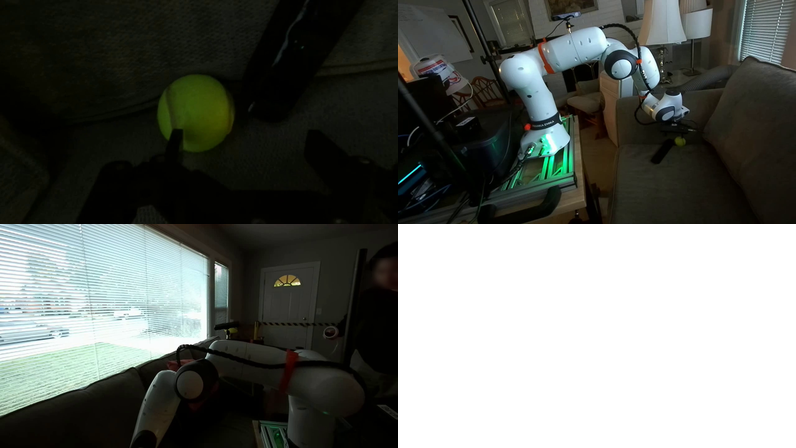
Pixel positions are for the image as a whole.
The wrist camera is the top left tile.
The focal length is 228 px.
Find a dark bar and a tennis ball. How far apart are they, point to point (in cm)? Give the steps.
Dark bar: at (298, 59), depth ≈ 15.4 cm
Tennis ball: at (199, 109), depth ≈ 16.1 cm
Gap in the image plane ≈ 7.5 cm
Depth gap = 16.1 − 15.4 = 0.7 cm
Distance = √(gap in the image plane² + depth gap²) = √(7.5² + 0.7²) = 7.5 cm
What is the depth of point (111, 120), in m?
0.226
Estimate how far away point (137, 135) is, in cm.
20.9
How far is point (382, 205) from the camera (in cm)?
11.5
